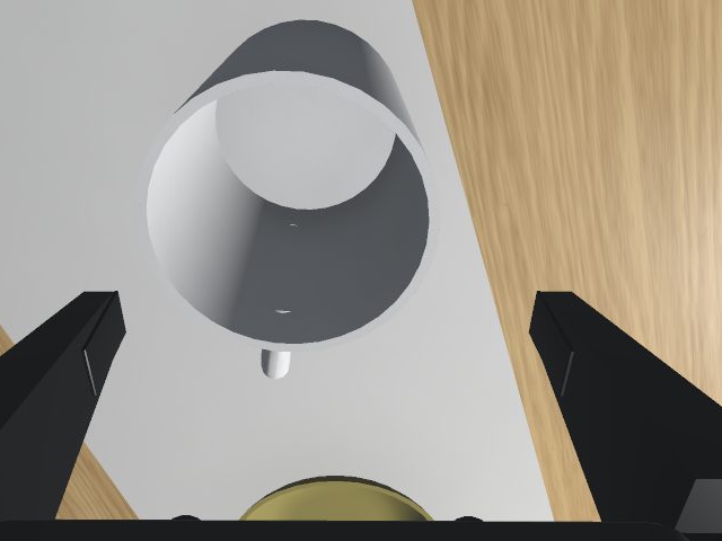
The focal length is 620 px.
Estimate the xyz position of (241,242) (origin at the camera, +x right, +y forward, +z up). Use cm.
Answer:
(-4.4, 22.7, 1.0)

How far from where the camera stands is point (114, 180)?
27.0cm

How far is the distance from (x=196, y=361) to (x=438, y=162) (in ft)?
0.520

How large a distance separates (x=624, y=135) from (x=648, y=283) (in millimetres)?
76

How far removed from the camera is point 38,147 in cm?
26.1

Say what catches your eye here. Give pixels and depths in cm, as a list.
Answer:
- bowl (336, 502): 36.3 cm

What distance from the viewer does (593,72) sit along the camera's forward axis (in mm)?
257

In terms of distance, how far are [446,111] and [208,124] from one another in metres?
0.098

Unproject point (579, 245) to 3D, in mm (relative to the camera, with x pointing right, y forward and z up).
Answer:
(100, 293, 12)

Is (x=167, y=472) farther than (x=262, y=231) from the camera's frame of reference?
Yes

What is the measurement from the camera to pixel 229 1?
238mm

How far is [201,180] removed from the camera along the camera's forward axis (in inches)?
8.81

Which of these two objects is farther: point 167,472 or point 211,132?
point 167,472

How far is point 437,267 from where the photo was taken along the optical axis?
29.6cm

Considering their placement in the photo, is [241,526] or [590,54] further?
[590,54]

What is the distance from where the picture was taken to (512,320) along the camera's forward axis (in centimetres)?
31.2

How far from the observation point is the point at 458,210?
282mm

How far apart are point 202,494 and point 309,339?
0.225 m
